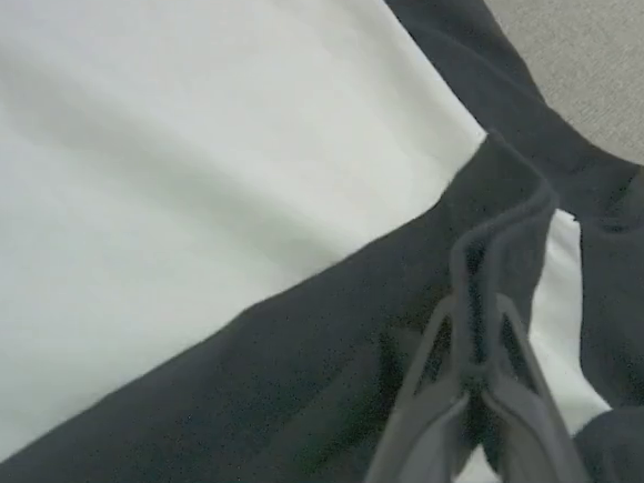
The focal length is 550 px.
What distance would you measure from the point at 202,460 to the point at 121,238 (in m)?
0.056

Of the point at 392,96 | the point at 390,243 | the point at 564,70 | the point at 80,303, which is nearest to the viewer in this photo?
the point at 80,303

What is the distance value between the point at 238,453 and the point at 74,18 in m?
0.123

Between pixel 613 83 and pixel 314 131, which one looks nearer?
pixel 314 131

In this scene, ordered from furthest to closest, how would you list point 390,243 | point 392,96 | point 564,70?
point 564,70
point 392,96
point 390,243

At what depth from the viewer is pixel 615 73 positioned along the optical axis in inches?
8.93

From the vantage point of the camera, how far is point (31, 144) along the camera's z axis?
14.7 centimetres

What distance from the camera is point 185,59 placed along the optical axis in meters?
0.168

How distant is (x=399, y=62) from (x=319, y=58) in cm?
2.8

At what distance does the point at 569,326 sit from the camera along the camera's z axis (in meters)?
0.181

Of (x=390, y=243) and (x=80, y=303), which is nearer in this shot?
(x=80, y=303)

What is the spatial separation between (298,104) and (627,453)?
0.150 m

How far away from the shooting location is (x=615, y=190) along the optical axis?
0.201 meters

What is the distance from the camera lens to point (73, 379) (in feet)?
0.430

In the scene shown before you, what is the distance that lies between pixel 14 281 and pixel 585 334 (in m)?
0.166

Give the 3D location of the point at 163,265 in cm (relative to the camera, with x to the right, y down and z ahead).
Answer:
(-3.7, 0.6, 14.4)

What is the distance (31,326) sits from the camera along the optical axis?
0.425 ft

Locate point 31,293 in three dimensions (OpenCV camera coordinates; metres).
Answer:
(-0.061, 0.011, 0.132)

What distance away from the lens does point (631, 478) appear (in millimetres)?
150

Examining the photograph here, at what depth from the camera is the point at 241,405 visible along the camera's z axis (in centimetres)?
14.5

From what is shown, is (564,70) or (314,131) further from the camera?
(564,70)

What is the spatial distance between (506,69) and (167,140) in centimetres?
13.3

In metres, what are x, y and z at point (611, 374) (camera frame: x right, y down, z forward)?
(0.102, 0.048, 0.177)
